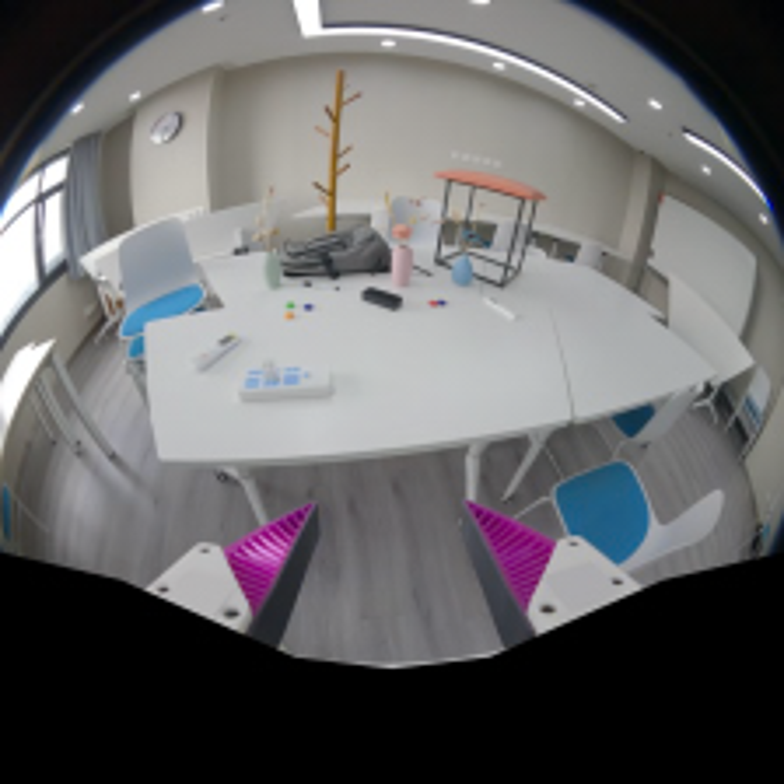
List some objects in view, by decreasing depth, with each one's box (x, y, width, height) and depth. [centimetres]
blue and white chair: [574, 242, 28, 31]; 277.8 cm
blue and white chair: [490, 220, 38, 36]; 247.6 cm
blue vase: [452, 256, 20, 31]; 114.0 cm
gray backpack: [280, 224, 112, 52]; 112.2 cm
blue and white chair: [119, 220, 87, 179]; 110.2 cm
pink bottle: [392, 224, 21, 63]; 103.8 cm
green vase: [266, 252, 18, 38]; 101.9 cm
small side table: [434, 172, 112, 115]; 96.7 cm
blue and white chair: [514, 462, 210, 108]; 84.2 cm
white power strip: [238, 364, 94, 38]; 63.5 cm

